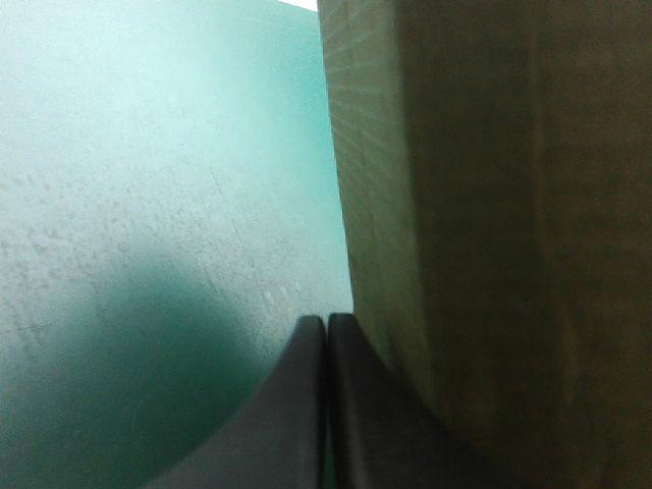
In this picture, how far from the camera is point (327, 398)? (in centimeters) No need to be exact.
about 10 cm
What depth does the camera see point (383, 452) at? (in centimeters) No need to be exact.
about 7 cm
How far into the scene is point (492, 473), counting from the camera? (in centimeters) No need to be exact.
about 6 cm
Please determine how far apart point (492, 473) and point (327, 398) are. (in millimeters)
about 48 mm
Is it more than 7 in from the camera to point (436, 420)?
no
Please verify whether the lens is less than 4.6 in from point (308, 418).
yes
